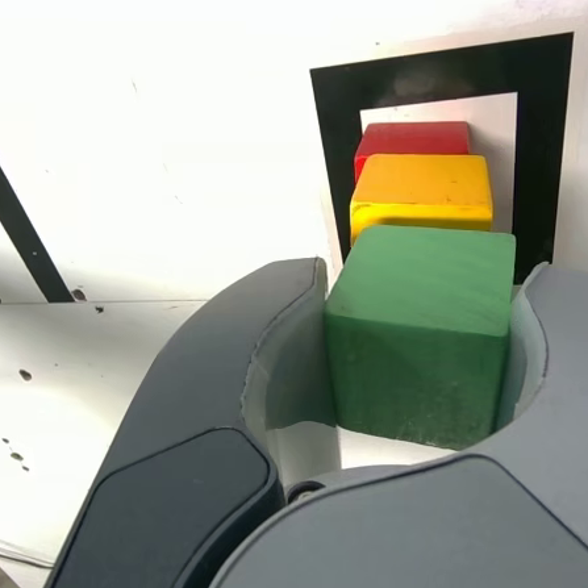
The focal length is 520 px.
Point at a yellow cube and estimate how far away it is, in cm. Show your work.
Pixel: (418, 191)
Edges: (351, 200), (489, 186)
Span in the image = √((489 - 351)² + (200 - 186)²) = 139 px
Real span ≈ 4.1 cm
Distance = focal length · real span / span in the image = 520 · 4.1 / 139 = 15.3 cm
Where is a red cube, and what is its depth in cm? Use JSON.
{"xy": [392, 138], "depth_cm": 19.3}
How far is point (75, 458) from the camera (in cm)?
41.7
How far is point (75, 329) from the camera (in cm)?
32.3
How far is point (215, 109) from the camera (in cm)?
22.2
